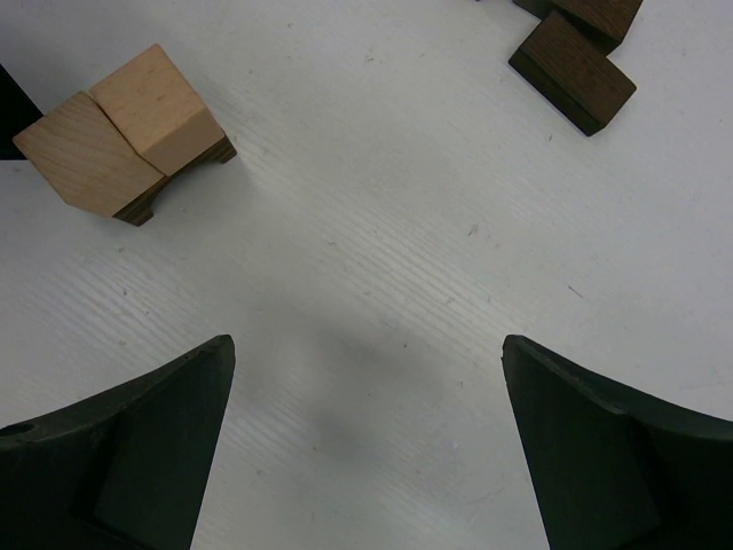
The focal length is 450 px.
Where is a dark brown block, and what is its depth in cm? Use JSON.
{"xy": [558, 62], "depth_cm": 22.2}
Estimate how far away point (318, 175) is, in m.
0.220
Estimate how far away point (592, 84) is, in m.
0.223
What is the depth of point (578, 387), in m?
0.097
